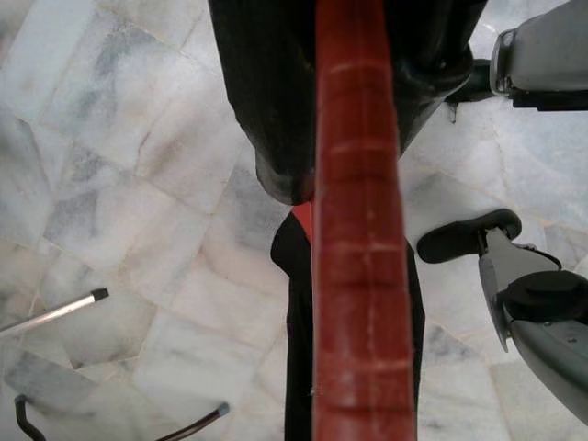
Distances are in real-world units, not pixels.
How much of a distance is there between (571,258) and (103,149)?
96.5cm

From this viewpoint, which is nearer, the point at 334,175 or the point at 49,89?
the point at 334,175

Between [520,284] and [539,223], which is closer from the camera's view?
[520,284]

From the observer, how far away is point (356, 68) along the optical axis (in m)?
0.063

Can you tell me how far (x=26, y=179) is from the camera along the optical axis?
82.9cm

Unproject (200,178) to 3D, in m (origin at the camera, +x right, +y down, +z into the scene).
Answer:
(-0.197, -0.099, 0.764)

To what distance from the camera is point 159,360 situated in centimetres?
91.2

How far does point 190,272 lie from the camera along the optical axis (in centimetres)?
82.7

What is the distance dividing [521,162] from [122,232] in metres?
0.827

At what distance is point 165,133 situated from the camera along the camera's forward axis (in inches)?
29.52

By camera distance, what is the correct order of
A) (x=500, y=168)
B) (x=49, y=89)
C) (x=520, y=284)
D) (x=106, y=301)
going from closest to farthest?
1. (x=520, y=284)
2. (x=500, y=168)
3. (x=49, y=89)
4. (x=106, y=301)

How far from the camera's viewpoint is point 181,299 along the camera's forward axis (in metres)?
0.851

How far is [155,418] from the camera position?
0.967m

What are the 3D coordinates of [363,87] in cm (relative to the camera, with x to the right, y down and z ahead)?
(1.2, -2.4, 6.3)

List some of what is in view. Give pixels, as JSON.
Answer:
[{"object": "hanger", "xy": [358, 231]}]

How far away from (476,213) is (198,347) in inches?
26.95

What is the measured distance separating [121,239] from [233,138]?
356 mm

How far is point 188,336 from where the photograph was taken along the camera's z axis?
0.878m
